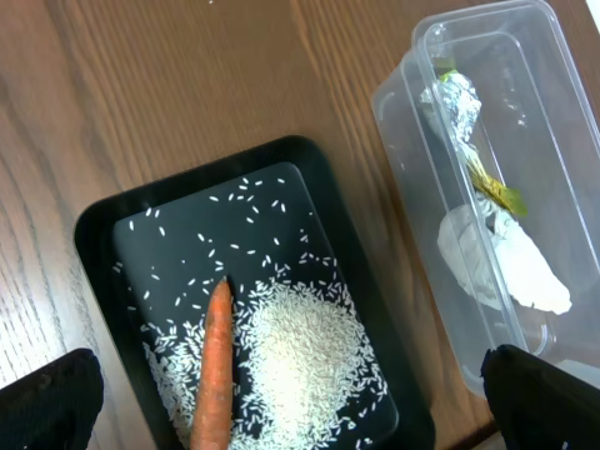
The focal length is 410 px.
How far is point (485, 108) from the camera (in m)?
0.390
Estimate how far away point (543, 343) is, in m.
0.390
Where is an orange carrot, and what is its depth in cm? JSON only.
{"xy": [210, 388], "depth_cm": 29.3}
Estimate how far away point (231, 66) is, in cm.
34.3
